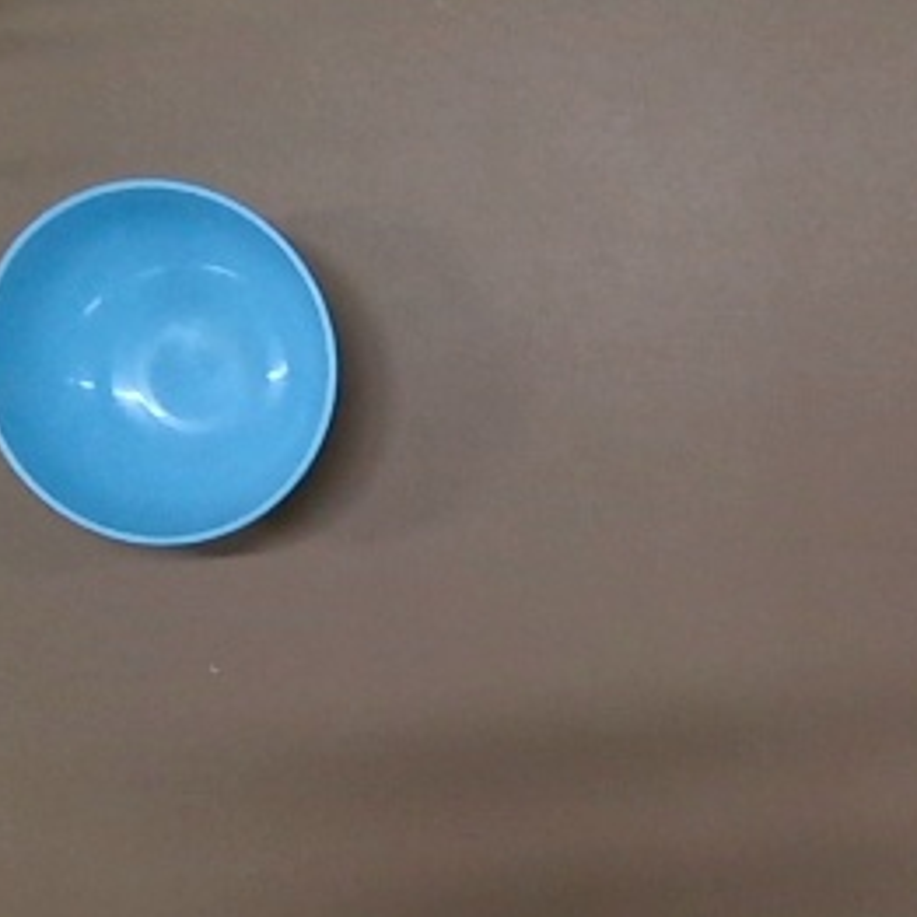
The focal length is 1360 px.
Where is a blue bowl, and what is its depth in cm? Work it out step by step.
Location: (152, 323)
Edge pixels: (24, 231), (286, 493)
Size in pixels = √((286 - 24)² + (493 - 231)²) = 371 px
Real size ≈ 13.8 cm
Distance = focal length · real size / size in pixels = 1360 · 13.8 / 371 = 50.6 cm
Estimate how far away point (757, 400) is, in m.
0.56
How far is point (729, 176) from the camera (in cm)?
55.2
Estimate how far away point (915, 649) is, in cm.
57.4
